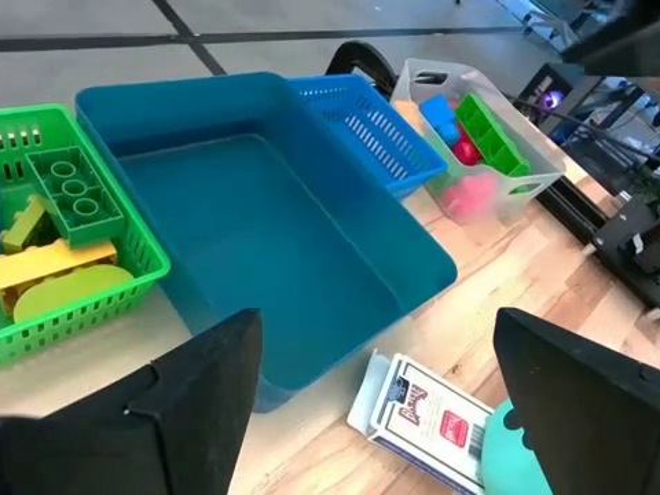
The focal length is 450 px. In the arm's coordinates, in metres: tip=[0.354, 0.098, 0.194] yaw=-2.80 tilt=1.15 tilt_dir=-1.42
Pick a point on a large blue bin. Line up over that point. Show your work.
Large blue bin: at (294, 242)
Where the gripper would land: below the picture
Error right in the picture ≈ 0.022 m
Error up in the picture ≈ 0.211 m
Picture right, in the arm's axes = (cos(yaw), sin(yaw)) = (cos(-2.80), sin(-2.80)) = (-0.942, -0.335)
Picture up, in the arm's axes = (-sin(yaw), cos(yaw)) = (0.335, -0.942)
Move = error right · picture right + error up · picture up = 0.022 · (-0.942, -0.335) + 0.211 · (0.335, -0.942) = (0.050, -0.206) m
New position = tip + move = (0.354, 0.098) + (0.050, -0.206) = (0.404, -0.108) m
Distance to move = √(0.050² + (-0.206)²) = 0.212 m
Lined up to begin with (within 0.02 m)? 0.212 ≥ 0.02, so no
